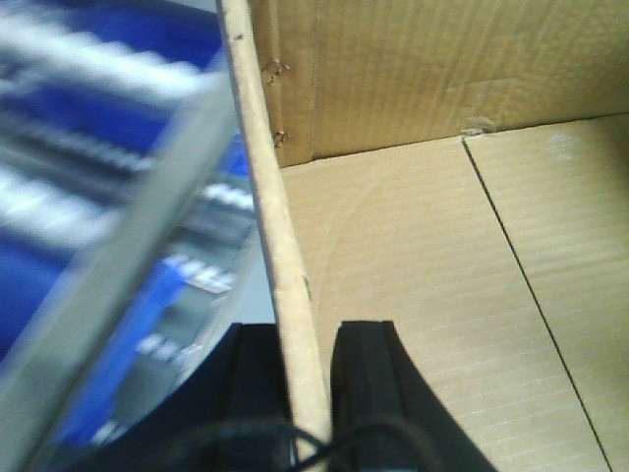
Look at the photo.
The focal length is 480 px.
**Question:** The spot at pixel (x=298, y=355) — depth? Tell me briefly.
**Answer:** From the viewpoint of this photo, the spot at pixel (x=298, y=355) is 8.5 centimetres away.

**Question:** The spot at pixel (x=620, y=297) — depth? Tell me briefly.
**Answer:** From the viewpoint of this photo, the spot at pixel (x=620, y=297) is 29.3 centimetres away.

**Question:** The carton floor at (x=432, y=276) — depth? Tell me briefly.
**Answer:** From the viewpoint of this photo, the carton floor at (x=432, y=276) is 29.2 centimetres away.

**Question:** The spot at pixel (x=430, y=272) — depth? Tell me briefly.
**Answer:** From the viewpoint of this photo, the spot at pixel (x=430, y=272) is 29.3 centimetres away.

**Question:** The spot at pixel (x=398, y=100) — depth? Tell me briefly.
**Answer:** From the viewpoint of this photo, the spot at pixel (x=398, y=100) is 29.5 centimetres away.

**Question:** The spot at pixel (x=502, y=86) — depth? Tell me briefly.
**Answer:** From the viewpoint of this photo, the spot at pixel (x=502, y=86) is 30.4 centimetres away.

